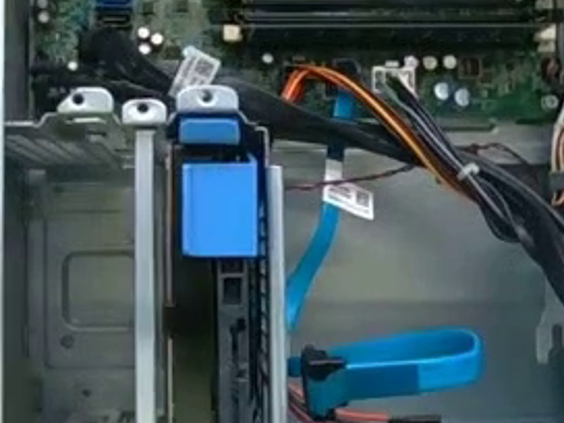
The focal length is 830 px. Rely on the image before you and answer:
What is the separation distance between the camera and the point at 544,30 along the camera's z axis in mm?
364

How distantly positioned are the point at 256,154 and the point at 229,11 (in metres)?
0.139

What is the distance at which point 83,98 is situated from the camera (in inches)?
9.00

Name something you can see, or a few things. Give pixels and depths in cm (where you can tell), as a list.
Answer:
- disk (222,349): 23.5 cm
- grey drive cage (71,287): 37.6 cm
- blue SATA cable (392,370)

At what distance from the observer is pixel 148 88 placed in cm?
31.1

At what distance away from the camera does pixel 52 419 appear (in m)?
0.371

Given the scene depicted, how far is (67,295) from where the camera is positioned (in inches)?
14.78

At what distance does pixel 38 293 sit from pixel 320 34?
17.3cm

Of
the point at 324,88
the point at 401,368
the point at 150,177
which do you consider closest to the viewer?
the point at 401,368

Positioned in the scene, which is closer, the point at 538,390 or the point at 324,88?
the point at 324,88

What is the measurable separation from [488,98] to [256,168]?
188mm

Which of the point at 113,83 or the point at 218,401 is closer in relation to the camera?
the point at 218,401

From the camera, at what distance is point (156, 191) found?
237 millimetres

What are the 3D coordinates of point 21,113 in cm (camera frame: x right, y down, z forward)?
(-10.9, -4.1, 33.7)

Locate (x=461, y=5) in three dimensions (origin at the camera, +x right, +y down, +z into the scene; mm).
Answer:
(82, -95, 379)

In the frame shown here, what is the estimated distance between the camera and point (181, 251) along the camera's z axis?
234 millimetres

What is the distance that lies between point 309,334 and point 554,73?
0.164 m

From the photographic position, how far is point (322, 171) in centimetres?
33.5
